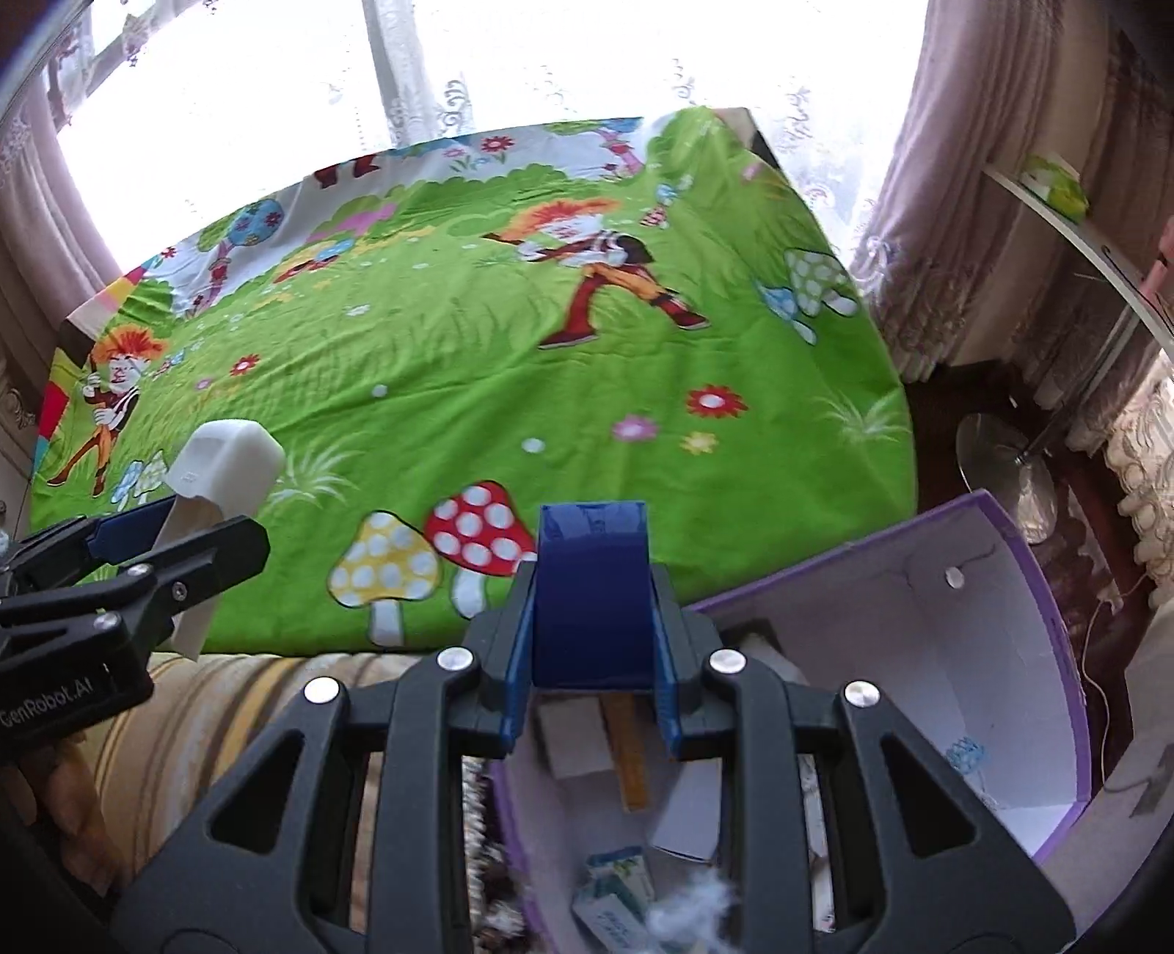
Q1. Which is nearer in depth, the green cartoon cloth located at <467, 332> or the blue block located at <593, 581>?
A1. The blue block

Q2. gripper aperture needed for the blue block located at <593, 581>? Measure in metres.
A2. 0.028 metres

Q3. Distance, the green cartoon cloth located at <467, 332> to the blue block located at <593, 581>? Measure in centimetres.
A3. 25.5 centimetres

